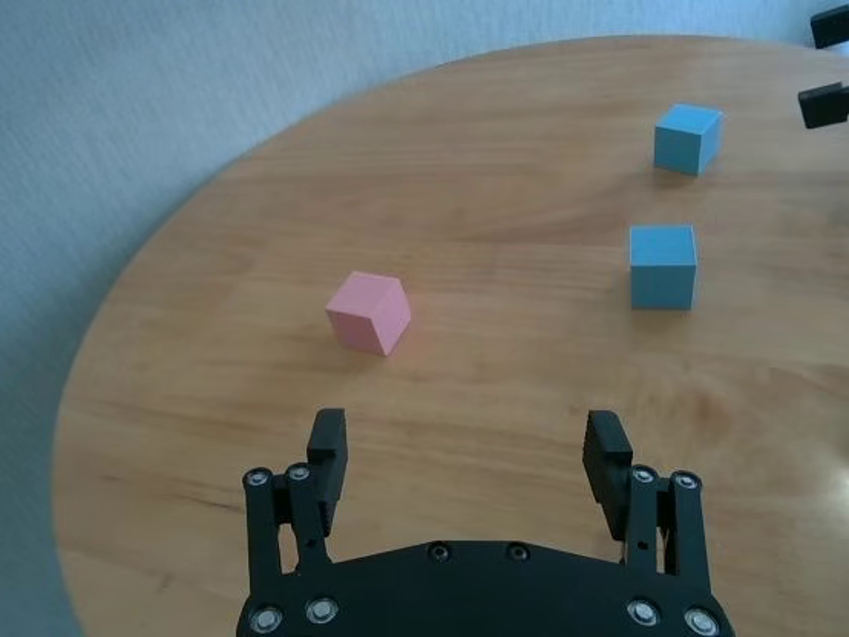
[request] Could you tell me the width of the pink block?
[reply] 4.6cm
